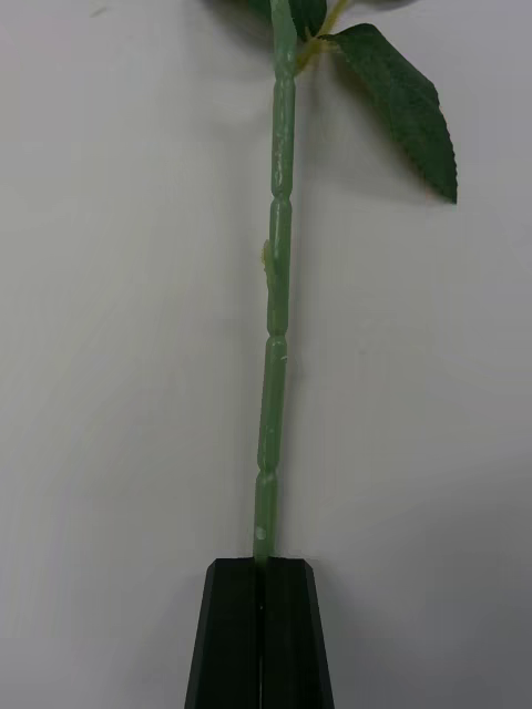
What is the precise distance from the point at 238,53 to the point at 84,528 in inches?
5.68

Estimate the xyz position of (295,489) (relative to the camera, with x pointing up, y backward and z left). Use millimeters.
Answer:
(-35, -113, -8)

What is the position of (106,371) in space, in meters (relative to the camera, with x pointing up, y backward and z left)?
(-0.005, -0.118, 0.042)

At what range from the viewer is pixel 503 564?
0.347 ft

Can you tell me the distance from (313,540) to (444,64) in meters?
0.141

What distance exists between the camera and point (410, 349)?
0.384 ft

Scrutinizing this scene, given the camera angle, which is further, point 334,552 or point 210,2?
point 210,2

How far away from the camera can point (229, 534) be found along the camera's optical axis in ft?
0.364

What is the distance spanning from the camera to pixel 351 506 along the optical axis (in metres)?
0.111

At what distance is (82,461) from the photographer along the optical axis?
0.375 feet

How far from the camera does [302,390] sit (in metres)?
0.116

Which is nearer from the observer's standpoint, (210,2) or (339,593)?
(339,593)

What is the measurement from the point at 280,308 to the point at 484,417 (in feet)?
0.198

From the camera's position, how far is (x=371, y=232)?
0.401 ft

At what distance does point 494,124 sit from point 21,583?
18.1 cm

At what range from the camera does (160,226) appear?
0.124 metres

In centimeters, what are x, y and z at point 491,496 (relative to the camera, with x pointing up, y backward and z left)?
(-3.6, -10.8, -5.7)

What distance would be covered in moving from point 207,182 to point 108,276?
3.9 cm

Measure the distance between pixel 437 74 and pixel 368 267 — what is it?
6.3 centimetres

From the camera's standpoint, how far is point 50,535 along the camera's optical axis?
0.367 feet
